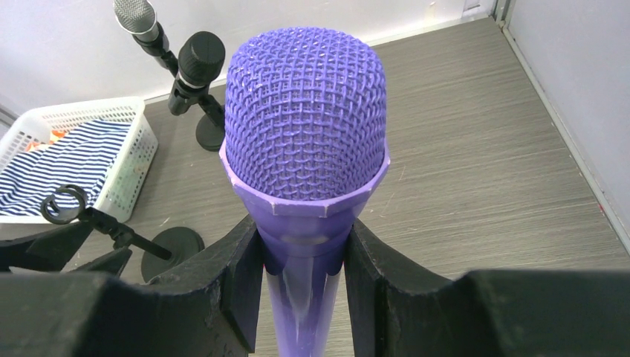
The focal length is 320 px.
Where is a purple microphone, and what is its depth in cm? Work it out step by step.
Location: (304, 155)
Edges: (239, 195), (374, 188)
Apparent size = sqrt((374 - 239)^2 + (195 - 188)^2) = 135 px
Physical size ≈ 3.6 cm
Depth = focal length * physical size / apparent size = 320 * 3.6 / 135 = 8.5 cm
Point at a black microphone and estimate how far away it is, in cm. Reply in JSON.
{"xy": [137, 18], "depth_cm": 40.7}
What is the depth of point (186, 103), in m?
0.417
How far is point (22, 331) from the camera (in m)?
0.030
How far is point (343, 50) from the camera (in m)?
0.079
